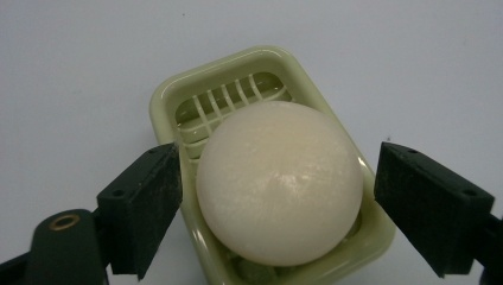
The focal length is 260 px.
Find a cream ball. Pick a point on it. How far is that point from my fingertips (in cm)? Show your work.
Where the fingertips would meet: pixel (274, 157), depth ≈ 11.2 cm
Cream ball: pixel (280, 179), depth ≈ 9.6 cm
Forward = object depth - fingertip depth = 9.6 - 11.2 = -1.6 cm
Right of the fingertips ≈ 0.1 cm
Down from the fingertips ≈ 0.7 cm
Distance = √(forward² + right² + down²) = √((-1.6)² + 0.1² + 0.7²) = 1.7 cm
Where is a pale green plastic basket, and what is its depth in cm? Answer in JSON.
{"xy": [258, 75], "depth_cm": 15.2}
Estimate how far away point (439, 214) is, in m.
0.067
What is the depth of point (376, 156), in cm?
15.2
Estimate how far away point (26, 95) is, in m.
0.174
